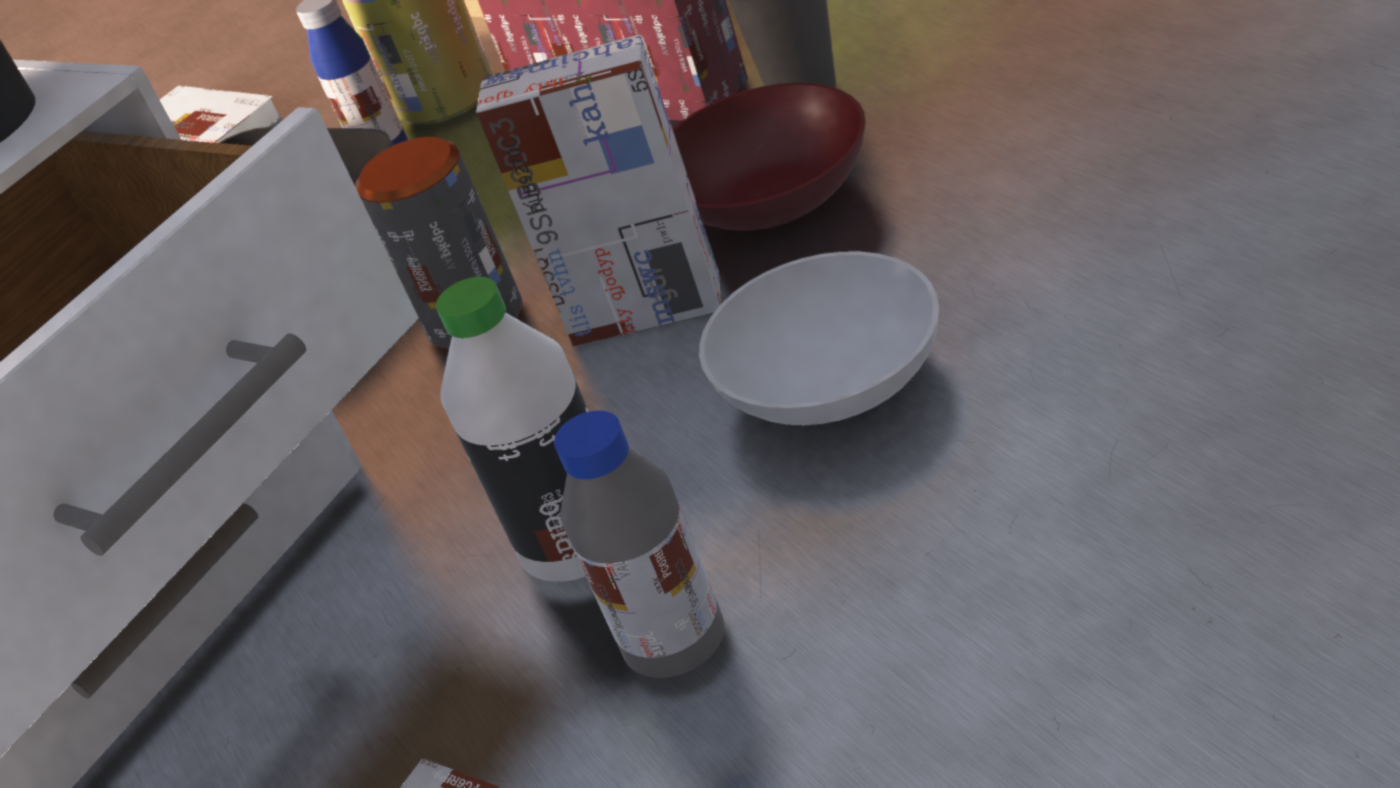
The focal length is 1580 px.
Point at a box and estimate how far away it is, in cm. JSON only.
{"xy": [601, 190], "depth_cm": 90.2}
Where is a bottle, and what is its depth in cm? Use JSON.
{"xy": [511, 420], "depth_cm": 74.7}
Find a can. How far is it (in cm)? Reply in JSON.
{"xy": [433, 226], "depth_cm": 94.1}
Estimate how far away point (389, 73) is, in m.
1.23
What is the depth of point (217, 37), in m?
1.53
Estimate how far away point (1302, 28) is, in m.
1.02
